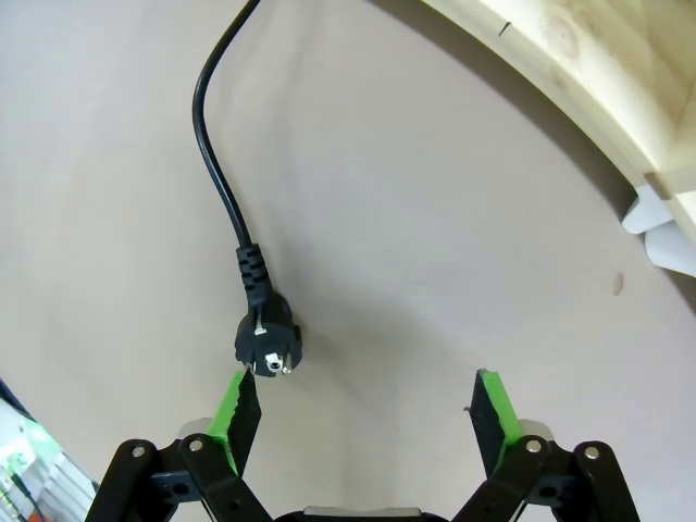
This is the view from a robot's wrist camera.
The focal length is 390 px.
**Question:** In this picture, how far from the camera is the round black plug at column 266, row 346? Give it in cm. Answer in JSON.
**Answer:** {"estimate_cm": 19.2}

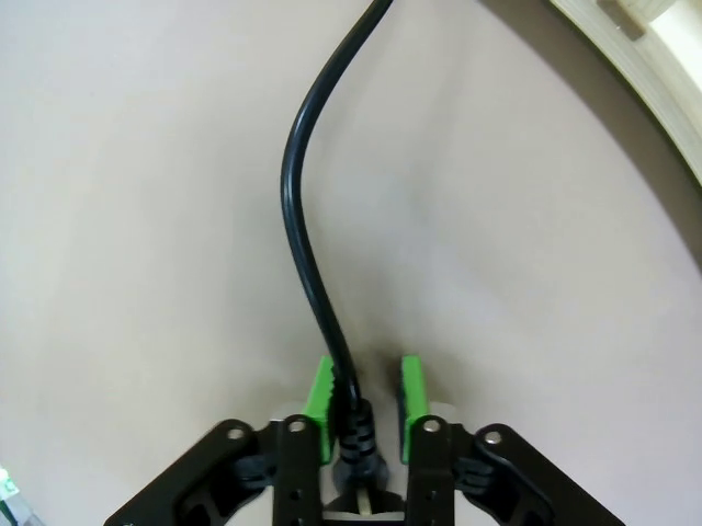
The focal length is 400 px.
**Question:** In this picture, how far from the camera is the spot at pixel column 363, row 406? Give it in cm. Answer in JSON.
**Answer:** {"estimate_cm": 13.2}

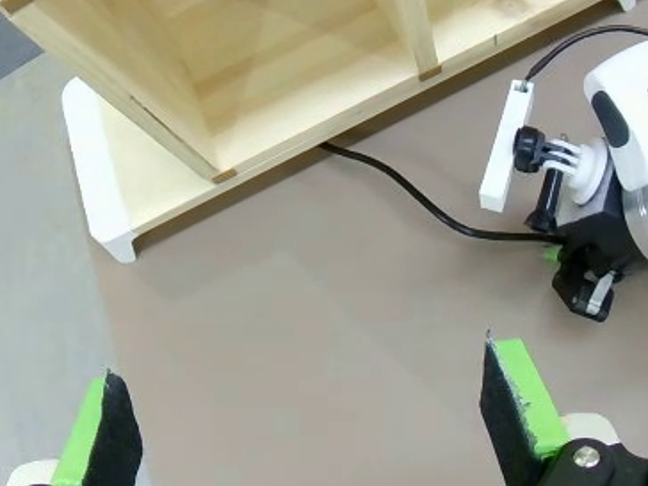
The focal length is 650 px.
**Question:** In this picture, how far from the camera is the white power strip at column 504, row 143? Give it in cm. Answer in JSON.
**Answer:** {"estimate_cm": 37.0}

